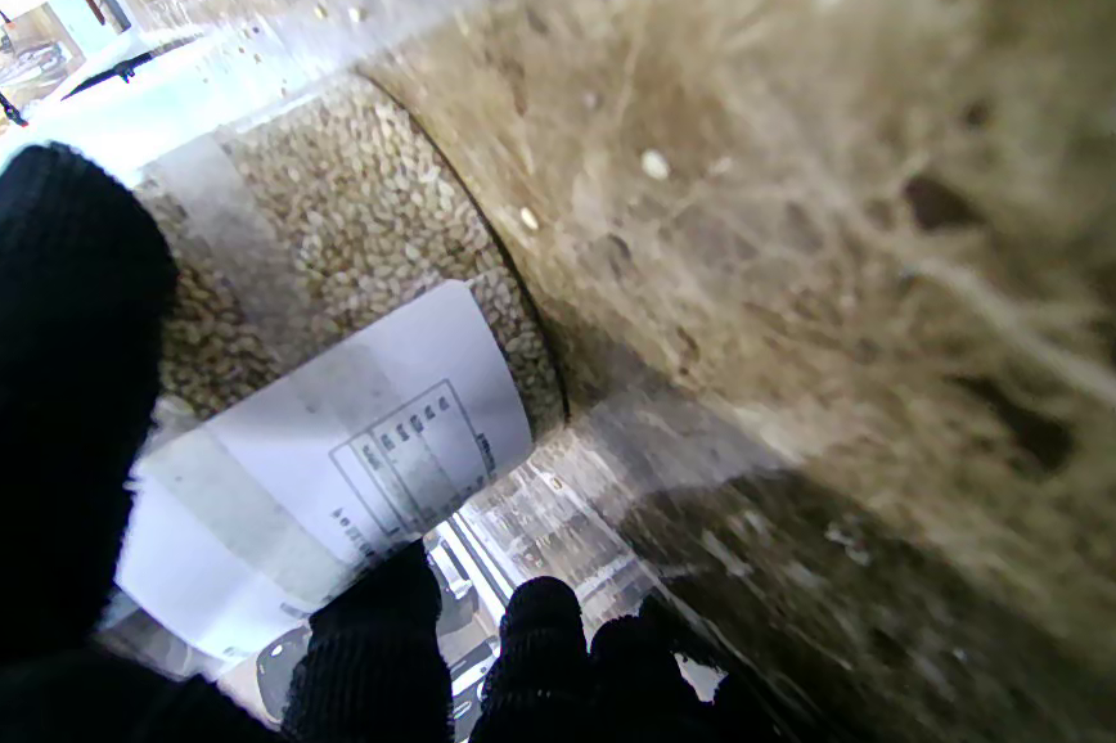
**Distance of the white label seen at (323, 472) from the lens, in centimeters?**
9.5 centimeters

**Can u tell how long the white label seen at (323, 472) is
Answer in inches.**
2.3 inches

